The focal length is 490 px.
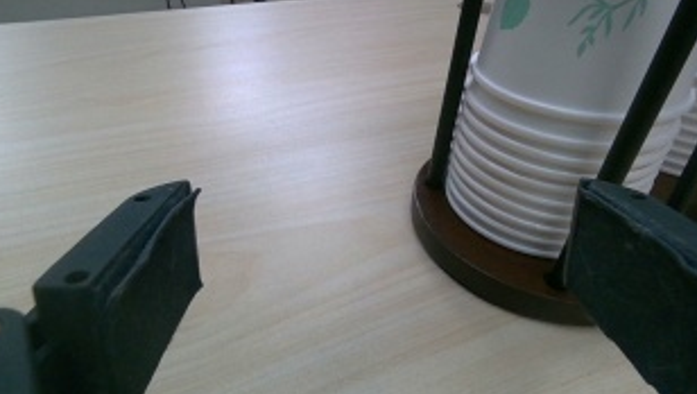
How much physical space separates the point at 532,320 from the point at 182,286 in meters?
0.124

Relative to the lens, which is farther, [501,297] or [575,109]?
[501,297]

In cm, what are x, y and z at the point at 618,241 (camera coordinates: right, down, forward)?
(4.4, 0.7, 8.1)

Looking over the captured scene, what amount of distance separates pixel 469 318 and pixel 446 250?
25 millimetres

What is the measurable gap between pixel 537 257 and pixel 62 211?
189mm

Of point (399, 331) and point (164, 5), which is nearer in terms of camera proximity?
point (399, 331)

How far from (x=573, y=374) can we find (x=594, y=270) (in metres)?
0.082

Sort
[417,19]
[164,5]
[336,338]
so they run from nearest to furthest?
1. [336,338]
2. [417,19]
3. [164,5]

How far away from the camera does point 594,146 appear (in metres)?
0.148

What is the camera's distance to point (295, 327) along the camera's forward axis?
162 millimetres

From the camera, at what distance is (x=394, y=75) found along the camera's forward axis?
0.336 metres

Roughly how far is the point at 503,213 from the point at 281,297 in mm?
83

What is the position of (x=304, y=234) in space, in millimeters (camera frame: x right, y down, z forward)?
(-18, 15, 199)

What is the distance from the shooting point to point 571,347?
161 millimetres

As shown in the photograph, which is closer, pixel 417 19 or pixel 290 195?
pixel 290 195

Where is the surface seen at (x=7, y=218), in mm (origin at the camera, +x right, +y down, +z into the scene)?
(-140, 9, 197)

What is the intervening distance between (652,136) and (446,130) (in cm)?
6.8

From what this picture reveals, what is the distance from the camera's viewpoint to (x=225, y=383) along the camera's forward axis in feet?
0.475

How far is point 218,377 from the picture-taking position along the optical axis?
0.147m

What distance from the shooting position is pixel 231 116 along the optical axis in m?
0.278

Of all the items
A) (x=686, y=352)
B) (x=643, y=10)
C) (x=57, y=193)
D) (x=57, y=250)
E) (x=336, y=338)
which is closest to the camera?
(x=686, y=352)

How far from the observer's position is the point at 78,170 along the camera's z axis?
0.745 ft

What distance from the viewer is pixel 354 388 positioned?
0.480ft
